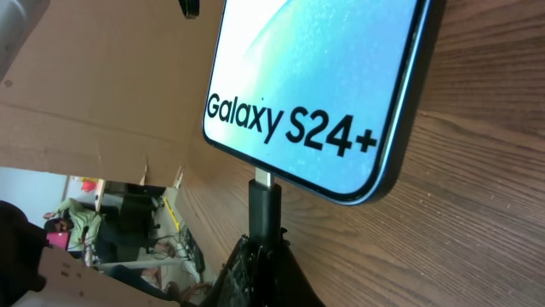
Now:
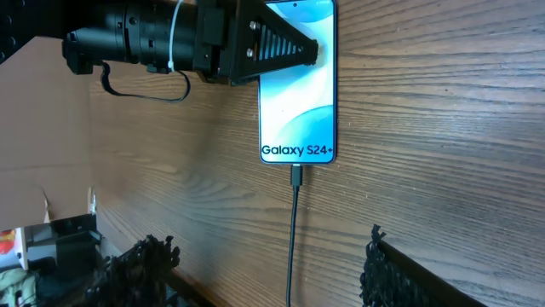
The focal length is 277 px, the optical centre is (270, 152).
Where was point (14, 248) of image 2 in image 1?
[95, 190]
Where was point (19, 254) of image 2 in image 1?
[96, 196]
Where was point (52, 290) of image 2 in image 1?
[111, 236]
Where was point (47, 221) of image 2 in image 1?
[142, 183]
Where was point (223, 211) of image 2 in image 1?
[314, 239]
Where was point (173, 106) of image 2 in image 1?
hidden
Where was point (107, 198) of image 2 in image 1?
[193, 181]
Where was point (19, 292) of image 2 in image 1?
[87, 227]
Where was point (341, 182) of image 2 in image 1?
[476, 264]
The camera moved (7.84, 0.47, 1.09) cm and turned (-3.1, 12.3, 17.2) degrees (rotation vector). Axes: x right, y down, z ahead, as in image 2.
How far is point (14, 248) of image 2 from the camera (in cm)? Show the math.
In image 1: (95, 190)
Lens distortion: small
With the camera's turn undone = (95, 190) rotated by (3.1, -12.3, -17.2) degrees = (23, 248)
Disparity in x = 23 - 14 = 9 px, too small to triangulate
Depth by eye ≈ 259.7 cm
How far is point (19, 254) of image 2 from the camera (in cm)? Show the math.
In image 1: (96, 196)
Lens distortion: small
With the camera's turn undone = (96, 196) rotated by (3.1, -12.3, -17.2) degrees = (27, 254)
Disparity in x = 27 - 19 = 8 px, too small to triangulate
Depth by eye ≈ 259.1 cm
